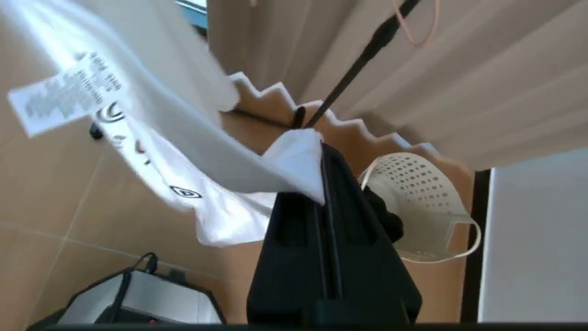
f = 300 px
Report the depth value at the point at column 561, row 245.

approx. 110 cm

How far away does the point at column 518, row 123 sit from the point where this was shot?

approx. 108 cm

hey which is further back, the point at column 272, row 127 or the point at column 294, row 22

the point at column 272, row 127

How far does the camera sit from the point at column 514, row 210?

approx. 132 cm

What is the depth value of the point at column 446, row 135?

approx. 133 cm

